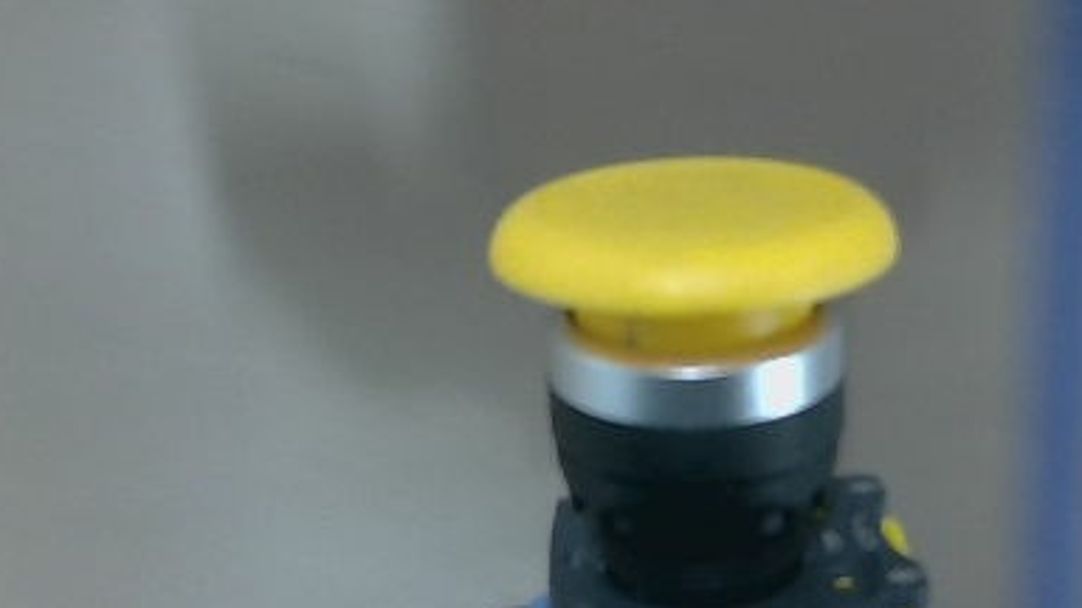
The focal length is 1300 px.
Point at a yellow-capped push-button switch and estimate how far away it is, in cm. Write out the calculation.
Location: (688, 257)
Opposite edges: (491, 257), (894, 257)
Size in pixels = 894 - 491 = 403 px
True size: about 4.4 cm
Distance from the camera = focal length * true size / size in pixels = 1300 * 4.4 / 403 = 14.2 cm
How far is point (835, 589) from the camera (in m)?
0.141
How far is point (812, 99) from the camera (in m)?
0.237
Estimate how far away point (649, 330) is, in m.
0.138
